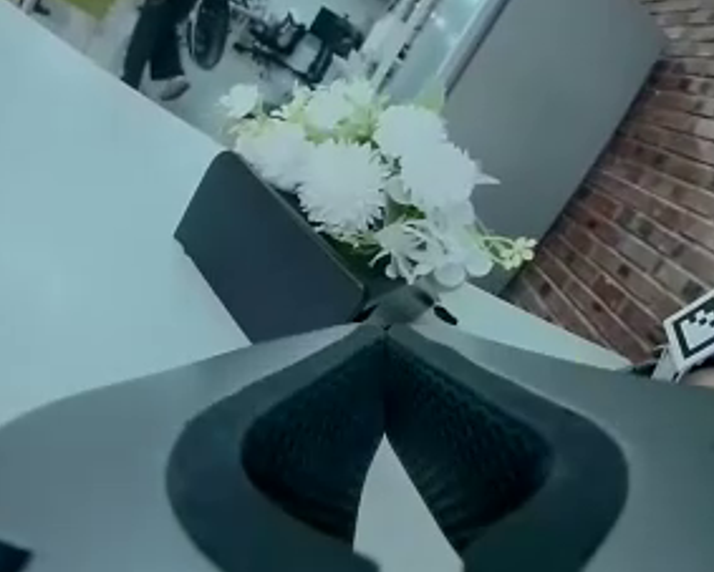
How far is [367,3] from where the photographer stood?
3.259 meters

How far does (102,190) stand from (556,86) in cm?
98.4

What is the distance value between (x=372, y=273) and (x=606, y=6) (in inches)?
40.24

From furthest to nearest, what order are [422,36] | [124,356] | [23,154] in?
[422,36] → [23,154] → [124,356]

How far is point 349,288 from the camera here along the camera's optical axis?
0.651 ft

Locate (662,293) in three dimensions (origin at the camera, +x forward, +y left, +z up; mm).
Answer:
(741, -671, -66)

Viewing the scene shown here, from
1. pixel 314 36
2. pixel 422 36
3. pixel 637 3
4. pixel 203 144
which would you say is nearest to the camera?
pixel 203 144

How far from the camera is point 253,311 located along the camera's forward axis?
0.234 metres

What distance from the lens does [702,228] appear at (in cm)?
67.0

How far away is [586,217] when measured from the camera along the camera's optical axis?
100.5 cm

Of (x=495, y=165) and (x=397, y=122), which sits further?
(x=495, y=165)

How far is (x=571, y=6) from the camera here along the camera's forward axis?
2.220 ft

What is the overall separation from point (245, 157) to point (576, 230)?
107.6 cm

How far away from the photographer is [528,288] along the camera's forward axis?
3.764 feet

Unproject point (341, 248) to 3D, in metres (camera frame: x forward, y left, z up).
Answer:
(0.242, 0.010, 0.023)

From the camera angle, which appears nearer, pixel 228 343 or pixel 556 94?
pixel 228 343

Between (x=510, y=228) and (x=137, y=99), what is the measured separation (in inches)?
37.39

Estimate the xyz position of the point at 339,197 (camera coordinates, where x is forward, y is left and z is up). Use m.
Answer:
(0.227, 0.011, 0.052)

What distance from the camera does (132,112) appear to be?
1.154 feet

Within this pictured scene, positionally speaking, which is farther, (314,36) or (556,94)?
(314,36)

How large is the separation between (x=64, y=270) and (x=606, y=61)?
1.150 meters

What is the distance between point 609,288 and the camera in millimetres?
882

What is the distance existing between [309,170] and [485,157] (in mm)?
792
